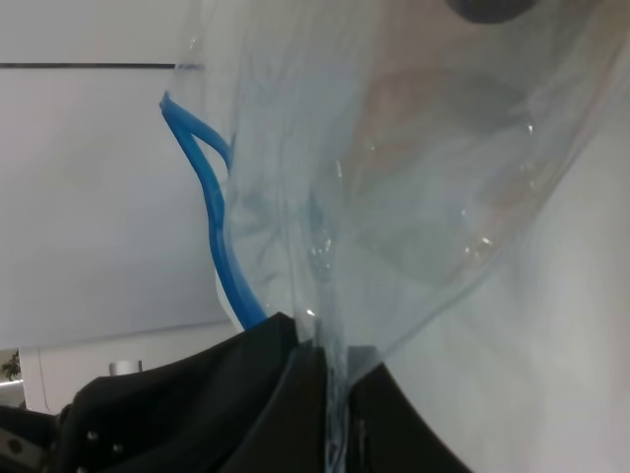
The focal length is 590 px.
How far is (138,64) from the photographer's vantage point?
82.4 cm

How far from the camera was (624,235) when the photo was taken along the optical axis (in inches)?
8.11

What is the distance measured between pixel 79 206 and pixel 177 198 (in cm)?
14.4

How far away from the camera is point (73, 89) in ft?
2.69

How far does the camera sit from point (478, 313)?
292mm

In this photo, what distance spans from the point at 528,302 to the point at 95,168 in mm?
754

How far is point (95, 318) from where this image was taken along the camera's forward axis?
3.290ft

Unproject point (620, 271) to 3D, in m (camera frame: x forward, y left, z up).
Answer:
(0.209, -0.107, -0.011)

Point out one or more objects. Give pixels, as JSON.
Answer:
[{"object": "blue strip", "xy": [211, 212]}, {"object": "bag", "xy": [413, 197]}]

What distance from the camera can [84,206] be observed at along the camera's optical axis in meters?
0.90

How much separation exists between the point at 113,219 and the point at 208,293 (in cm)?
21.3

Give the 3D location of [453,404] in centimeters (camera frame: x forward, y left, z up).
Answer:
(32.1, -7.6, -8.8)

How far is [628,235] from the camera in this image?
0.20 metres

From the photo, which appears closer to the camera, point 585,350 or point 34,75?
point 585,350

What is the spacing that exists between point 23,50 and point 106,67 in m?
0.10

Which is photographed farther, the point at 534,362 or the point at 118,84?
the point at 118,84

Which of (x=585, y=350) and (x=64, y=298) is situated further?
(x=64, y=298)

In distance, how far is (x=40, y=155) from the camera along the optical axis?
845mm
